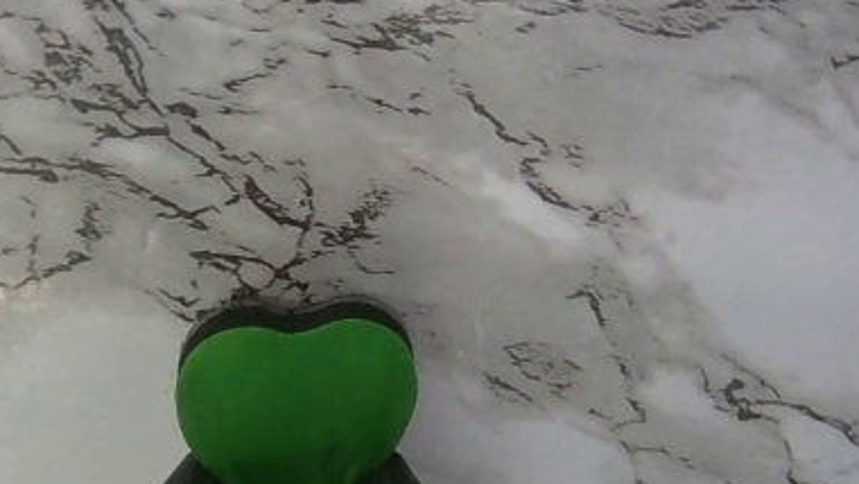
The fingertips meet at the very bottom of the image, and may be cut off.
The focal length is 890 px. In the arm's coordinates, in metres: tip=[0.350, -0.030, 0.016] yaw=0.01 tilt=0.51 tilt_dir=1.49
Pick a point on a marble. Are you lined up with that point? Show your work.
Marble: pixel (663, 102)
Going straight down, the gripper lands at: (299, 472)
Error right in the image ≈ 0.057 m
Error up in the image ≈ 0.059 m
Image right, in the arm's axes = (cos(yaw), sin(yaw)) = (cos(0.01), sin(0.01)) = (1.000, 0.010)
Image up, in the arm's axes = (-sin(yaw), cos(yaw)) = (-0.010, 1.000)
Move = error right × image right + error up × image up = 0.057 × (1.000, 0.010) + 0.059 × (-0.010, 1.000) = (0.056, 0.060) m
Goal = tip + move = (0.350, -0.030) + (0.056, 0.060) = (0.406, 0.030) m
Length of the move = √(0.056² + 0.060²) = 0.082 m
Lined up (within 0.02 m)? 0.082 ≥ 0.02, so no
